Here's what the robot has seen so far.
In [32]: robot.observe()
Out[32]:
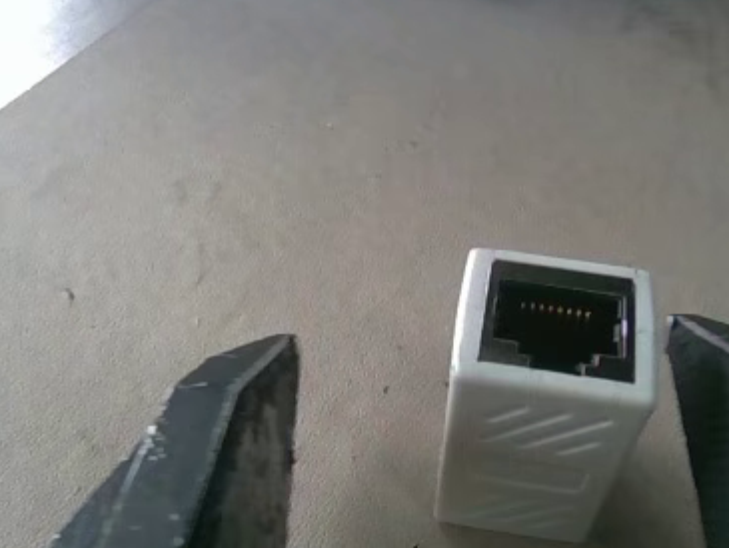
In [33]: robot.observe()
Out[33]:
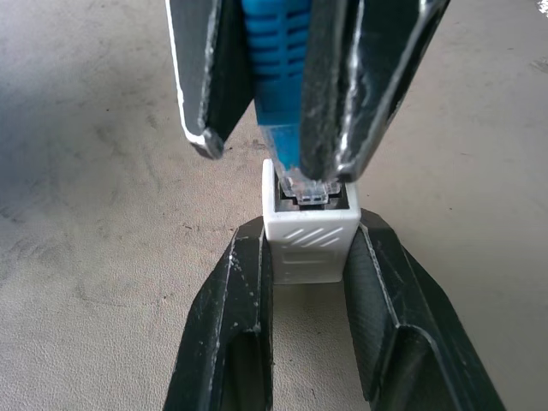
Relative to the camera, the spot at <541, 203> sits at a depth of 11.4 centimeters.
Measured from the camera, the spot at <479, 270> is 10.0 centimeters away.
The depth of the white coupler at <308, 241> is 8.2 centimeters.
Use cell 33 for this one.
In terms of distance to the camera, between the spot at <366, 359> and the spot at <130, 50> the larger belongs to the spot at <130, 50>.
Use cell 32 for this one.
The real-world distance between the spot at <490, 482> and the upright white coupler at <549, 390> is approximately 2.0 centimeters.
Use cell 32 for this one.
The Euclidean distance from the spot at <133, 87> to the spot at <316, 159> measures 4.4 centimeters.
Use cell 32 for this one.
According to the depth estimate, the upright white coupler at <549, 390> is 7.7 centimeters from the camera.
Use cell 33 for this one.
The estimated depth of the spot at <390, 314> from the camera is 6.1 centimeters.
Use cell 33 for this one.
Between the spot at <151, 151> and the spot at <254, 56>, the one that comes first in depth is the spot at <254, 56>.
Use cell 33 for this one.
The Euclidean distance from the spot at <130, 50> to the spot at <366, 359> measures 17.0 centimeters.
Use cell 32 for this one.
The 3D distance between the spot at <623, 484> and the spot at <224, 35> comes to 12.7 centimeters.
